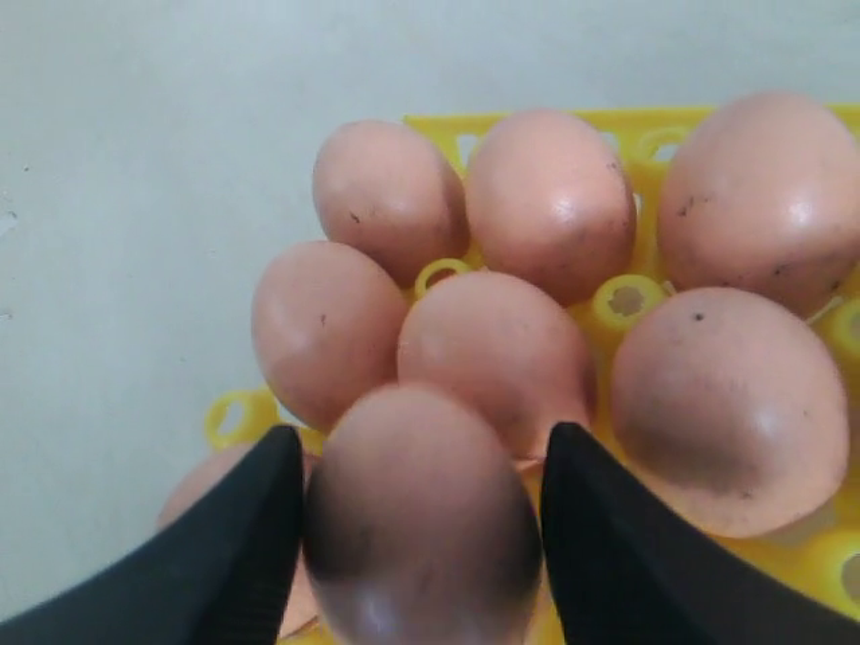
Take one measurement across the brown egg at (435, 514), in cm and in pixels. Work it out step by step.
Actual size ≈ 3.8 cm
Edges: (304, 514), (534, 514)
Size in pixels = 534 − 304 = 230 px
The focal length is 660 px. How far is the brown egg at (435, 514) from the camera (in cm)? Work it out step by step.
Distance from the camera = focal length × actual size / size in pixels = 660 × 3.8 / 230 = 10.9 cm
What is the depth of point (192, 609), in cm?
6.6
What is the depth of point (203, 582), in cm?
7.1
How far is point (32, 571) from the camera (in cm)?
23.8
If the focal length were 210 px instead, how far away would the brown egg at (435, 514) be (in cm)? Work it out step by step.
Distance from the camera = focal length × actual size / size in pixels = 210 × 3.8 / 230 = 3.5 cm
